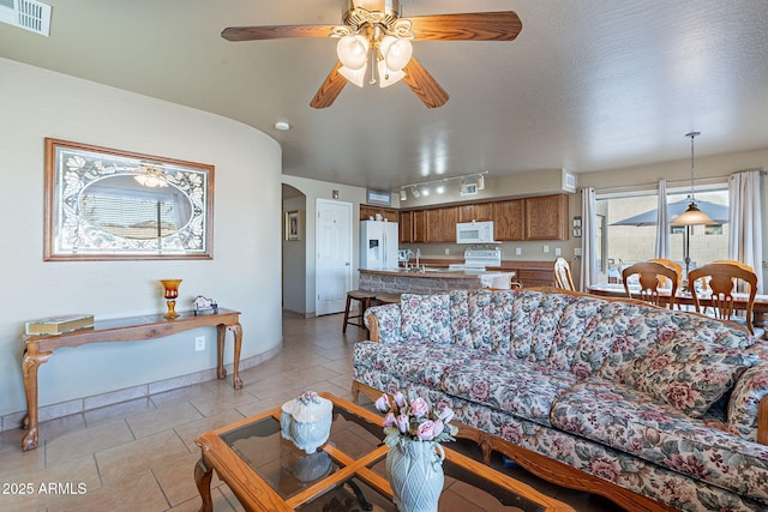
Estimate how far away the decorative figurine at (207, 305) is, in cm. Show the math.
Edge pixels: (193, 305), (217, 305)
Physical size ≈ 21.2 cm
Size in pixels = 217 - 193 = 24 px
Focal length ≈ 350 px
Distance from the camera = focal length × physical size / size in pixels = 350 × 21.2 / 24 = 309.2 cm
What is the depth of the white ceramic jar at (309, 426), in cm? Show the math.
Edge pixels: (307, 391), (307, 454)
Physical size ≈ 26.5 cm
Size in pixels = 454 - 391 = 63 px
Distance from the camera = focal length × physical size / size in pixels = 350 × 26.5 / 63 = 147.2 cm
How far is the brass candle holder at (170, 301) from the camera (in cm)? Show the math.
Edge pixels: (170, 278), (170, 319)
Physical size ≈ 32.8 cm
Size in pixels = 319 - 278 = 41 px
Distance from the camera = focal length × physical size / size in pixels = 350 × 32.8 / 41 = 280.0 cm
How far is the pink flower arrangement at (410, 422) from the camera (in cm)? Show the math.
Edge pixels: (376, 409), (452, 409)
Physical size ≈ 23.5 cm
Size in pixels = 452 - 376 = 76 px
Distance from the camera = focal length × physical size / size in pixels = 350 × 23.5 / 76 = 108.2 cm
